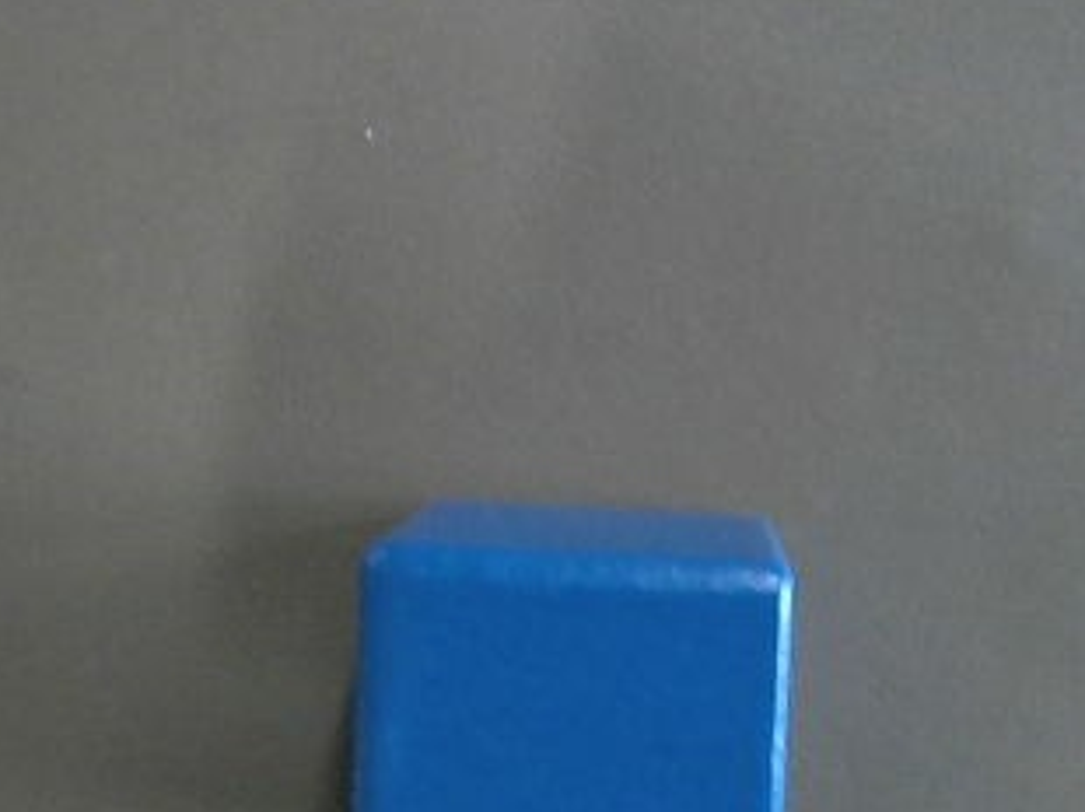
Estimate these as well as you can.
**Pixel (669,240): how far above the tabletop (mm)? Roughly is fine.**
About 0 millimetres

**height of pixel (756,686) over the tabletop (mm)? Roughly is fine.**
About 53 millimetres

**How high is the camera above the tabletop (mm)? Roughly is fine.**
About 235 millimetres

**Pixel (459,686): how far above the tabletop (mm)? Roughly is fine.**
About 53 millimetres

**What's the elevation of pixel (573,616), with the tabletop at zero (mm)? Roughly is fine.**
About 53 millimetres

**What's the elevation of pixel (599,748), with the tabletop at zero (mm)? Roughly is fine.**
About 53 millimetres

